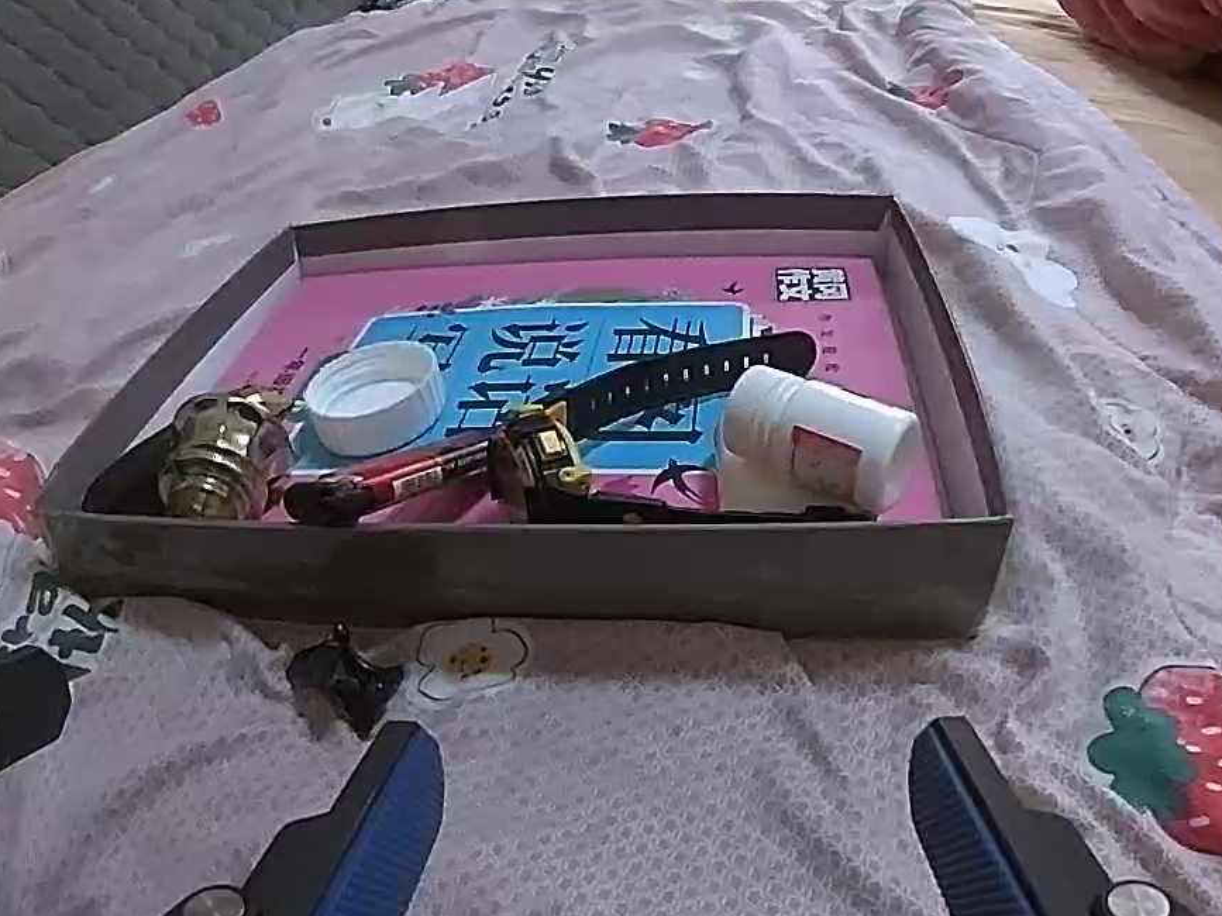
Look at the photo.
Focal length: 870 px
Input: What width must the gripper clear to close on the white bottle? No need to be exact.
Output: 0.03 meters
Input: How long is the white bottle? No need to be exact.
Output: 0.05 meters
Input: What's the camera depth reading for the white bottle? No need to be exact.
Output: 0.20 meters
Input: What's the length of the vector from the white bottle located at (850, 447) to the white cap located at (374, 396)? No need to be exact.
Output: 0.18 meters
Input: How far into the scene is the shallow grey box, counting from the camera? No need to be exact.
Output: 0.21 meters
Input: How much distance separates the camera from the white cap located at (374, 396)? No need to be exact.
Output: 0.29 meters
